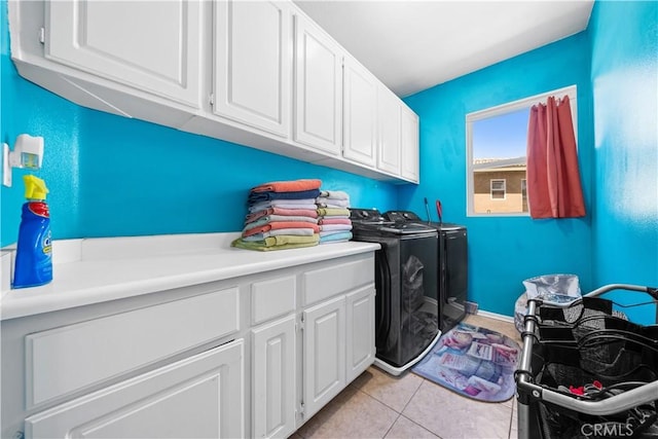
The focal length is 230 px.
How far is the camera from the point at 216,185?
1316 millimetres

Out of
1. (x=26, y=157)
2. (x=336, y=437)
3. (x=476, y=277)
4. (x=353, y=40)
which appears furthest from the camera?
(x=476, y=277)

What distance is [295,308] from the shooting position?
996 mm

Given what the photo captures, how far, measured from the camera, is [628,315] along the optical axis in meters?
1.09

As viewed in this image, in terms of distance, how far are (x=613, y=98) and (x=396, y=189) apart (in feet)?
6.12

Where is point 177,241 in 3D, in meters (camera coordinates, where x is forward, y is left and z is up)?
(1.14, 0.75, -0.11)

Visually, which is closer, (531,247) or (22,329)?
(22,329)

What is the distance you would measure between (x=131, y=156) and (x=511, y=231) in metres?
2.94

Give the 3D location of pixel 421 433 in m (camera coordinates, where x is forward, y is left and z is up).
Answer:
(1.08, -0.43, -1.00)

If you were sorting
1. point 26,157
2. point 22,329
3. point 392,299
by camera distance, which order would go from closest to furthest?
1. point 22,329
2. point 26,157
3. point 392,299

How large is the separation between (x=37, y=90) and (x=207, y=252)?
2.64ft

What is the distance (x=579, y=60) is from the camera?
1922 mm

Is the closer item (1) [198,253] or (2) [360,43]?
(1) [198,253]

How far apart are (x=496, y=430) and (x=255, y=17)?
2.30 m

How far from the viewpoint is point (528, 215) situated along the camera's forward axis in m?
2.16

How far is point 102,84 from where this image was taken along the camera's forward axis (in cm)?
77

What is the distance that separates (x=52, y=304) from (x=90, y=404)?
0.86ft

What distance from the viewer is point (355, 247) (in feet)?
4.24

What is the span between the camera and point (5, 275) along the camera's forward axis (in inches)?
19.8

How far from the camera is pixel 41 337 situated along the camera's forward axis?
0.48m

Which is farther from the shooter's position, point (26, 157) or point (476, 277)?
point (476, 277)

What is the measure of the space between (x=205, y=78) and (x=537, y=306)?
5.27ft

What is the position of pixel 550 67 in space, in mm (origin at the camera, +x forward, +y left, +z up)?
(2039, -1951, 1340)
